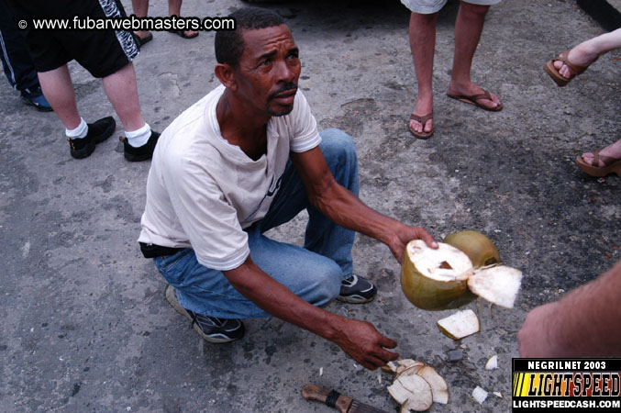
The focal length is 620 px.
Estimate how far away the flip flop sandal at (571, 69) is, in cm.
260.0
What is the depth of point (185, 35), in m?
3.760
